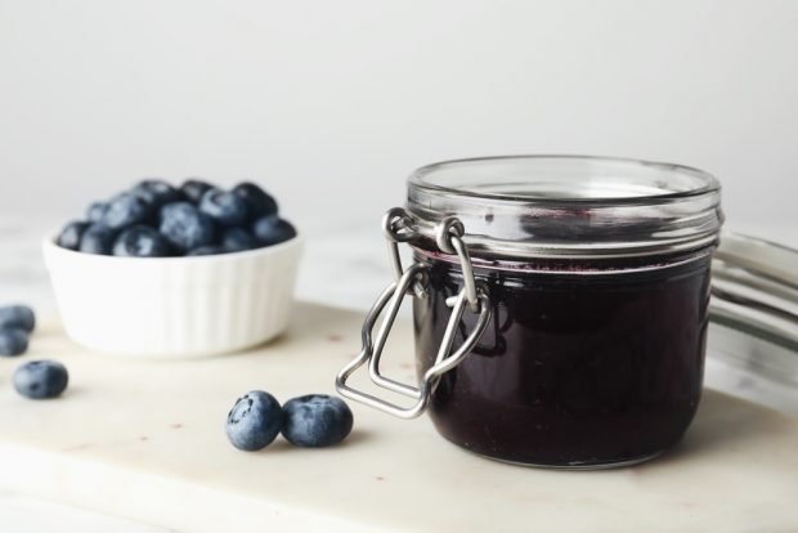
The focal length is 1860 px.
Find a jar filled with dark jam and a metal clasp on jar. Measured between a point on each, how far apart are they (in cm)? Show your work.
Jar filled with dark jam: pixel (552, 305), depth ~ 46.5 cm
Metal clasp on jar: pixel (418, 290), depth ~ 49.1 cm
Difference across the image ~ 3.3 cm
Depth difference = 49.1 - 46.5 = 2.6 cm
Total distance = sqrt(difference across the image**2 + depth difference**2) = sqrt(3.3**2 + 2.6**2) = 4.2 cm
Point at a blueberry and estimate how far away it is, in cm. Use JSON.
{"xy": [317, 421], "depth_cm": 50.6}
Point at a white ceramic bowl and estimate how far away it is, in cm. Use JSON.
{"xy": [174, 300], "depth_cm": 60.1}
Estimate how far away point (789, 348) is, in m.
0.554
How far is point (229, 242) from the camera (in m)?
0.615
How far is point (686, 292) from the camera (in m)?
0.478
